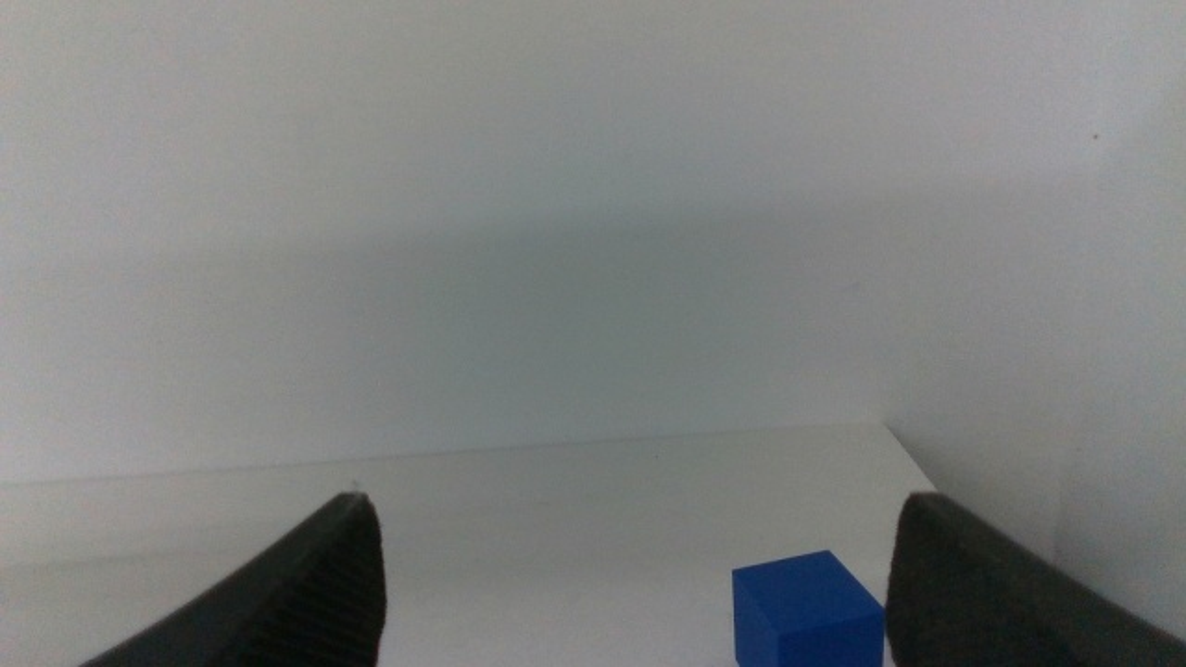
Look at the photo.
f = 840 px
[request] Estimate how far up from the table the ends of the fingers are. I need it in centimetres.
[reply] 22.4
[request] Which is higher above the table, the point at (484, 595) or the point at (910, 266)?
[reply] point at (910, 266)
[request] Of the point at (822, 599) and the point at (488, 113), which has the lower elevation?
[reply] point at (822, 599)
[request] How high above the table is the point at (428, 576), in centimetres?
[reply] 0.0
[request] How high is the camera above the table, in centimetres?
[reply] 29.1
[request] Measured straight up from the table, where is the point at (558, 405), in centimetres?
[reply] 2.6
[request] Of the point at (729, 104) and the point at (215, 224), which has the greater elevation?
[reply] point at (729, 104)
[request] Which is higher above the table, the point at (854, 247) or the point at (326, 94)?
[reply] point at (326, 94)
